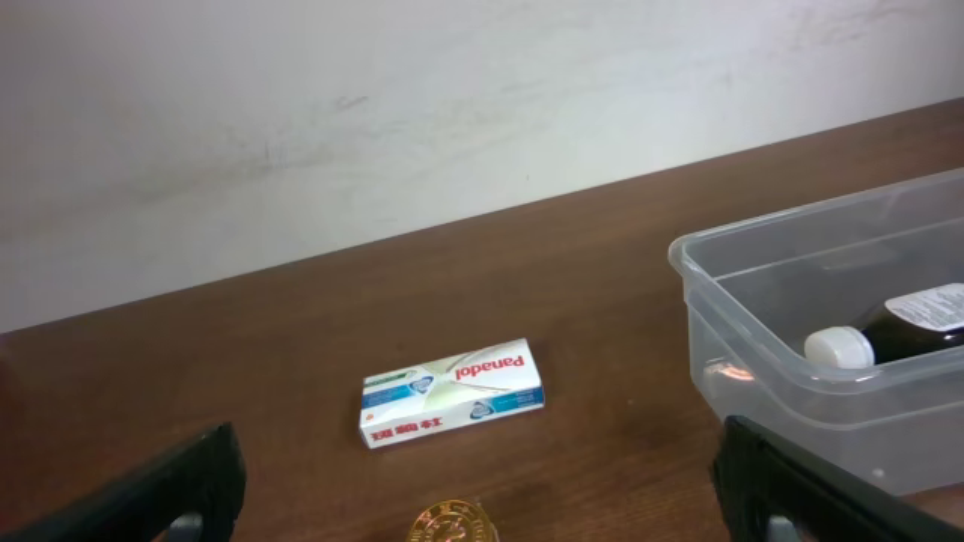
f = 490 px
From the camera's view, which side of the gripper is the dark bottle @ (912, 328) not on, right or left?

Left.

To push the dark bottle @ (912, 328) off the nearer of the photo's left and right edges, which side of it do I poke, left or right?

Left.

